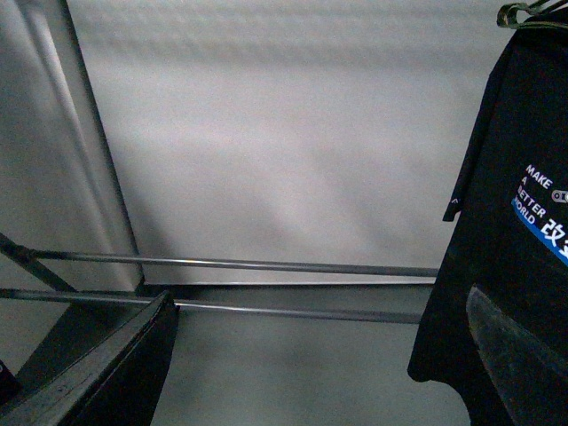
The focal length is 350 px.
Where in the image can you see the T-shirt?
(506, 267)

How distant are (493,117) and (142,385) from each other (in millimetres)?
610

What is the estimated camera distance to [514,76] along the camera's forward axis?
508mm

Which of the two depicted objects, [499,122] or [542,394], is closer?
[542,394]

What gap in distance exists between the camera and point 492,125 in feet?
1.786

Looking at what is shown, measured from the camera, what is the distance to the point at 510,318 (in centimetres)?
8.2

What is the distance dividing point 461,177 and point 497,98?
0.470ft

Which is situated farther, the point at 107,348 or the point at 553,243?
the point at 553,243

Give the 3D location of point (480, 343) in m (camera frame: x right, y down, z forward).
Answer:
(0.052, 0.033, 0.092)

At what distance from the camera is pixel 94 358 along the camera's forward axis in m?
0.067

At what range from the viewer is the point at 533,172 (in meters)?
0.499

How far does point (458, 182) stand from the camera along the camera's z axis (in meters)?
0.631

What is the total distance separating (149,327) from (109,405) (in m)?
0.018

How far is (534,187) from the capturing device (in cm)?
50.2

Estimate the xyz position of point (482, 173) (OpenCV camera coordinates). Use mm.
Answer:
(324, -72, 574)

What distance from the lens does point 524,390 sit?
0.257ft
